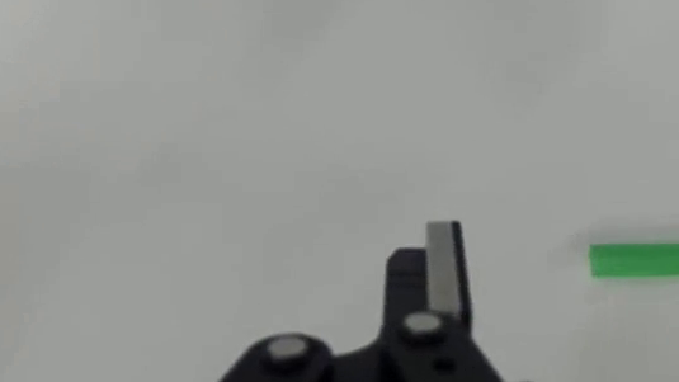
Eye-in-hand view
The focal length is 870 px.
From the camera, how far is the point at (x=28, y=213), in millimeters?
279 mm
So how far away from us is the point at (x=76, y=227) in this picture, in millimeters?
275 mm
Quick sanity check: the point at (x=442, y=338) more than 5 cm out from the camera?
yes
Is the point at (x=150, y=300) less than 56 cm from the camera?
yes
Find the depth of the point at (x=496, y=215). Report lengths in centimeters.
22.7 cm
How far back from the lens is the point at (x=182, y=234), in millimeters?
262 mm
